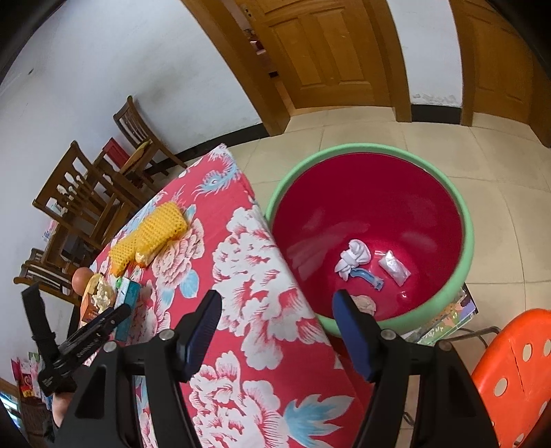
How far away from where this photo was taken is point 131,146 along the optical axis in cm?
166.1

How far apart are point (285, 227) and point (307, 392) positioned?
0.686ft

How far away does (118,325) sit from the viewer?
0.218 m

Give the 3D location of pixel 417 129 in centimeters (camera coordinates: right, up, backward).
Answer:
(81.1, 63.2, -89.3)

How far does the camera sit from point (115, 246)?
12.14 inches

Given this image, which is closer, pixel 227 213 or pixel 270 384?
pixel 270 384

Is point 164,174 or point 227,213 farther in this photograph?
point 164,174

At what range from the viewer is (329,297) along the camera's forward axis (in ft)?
1.326

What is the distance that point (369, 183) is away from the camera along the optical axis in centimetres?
29.5

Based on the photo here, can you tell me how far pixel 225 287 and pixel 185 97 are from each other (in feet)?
5.301

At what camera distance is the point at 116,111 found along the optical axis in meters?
1.304

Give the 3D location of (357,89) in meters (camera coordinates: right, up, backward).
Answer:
(0.551, 1.022, -1.093)

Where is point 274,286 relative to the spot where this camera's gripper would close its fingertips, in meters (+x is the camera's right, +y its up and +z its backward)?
(-0.002, -0.006, -0.058)

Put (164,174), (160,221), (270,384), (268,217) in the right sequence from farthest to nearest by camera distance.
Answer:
(164,174) → (160,221) → (268,217) → (270,384)

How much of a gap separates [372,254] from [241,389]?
36.7cm

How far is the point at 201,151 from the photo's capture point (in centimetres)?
171.3

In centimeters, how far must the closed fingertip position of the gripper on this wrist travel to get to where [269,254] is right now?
8.2

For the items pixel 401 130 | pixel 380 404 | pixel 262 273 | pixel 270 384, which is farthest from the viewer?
pixel 401 130

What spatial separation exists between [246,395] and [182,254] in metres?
0.197

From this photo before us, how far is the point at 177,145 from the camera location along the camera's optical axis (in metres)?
1.693

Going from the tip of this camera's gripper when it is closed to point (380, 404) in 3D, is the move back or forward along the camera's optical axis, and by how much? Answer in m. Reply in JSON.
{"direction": "back", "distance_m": 0.088}

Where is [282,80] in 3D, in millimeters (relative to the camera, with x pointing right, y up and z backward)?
(45, 1211, -1275)

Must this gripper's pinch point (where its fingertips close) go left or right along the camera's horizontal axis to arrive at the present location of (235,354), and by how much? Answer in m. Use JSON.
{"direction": "left", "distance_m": 0.038}

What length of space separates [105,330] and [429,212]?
44.1 cm

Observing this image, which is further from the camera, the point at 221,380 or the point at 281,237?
the point at 281,237

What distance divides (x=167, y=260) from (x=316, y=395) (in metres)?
0.258

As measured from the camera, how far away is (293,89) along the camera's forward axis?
132.0cm
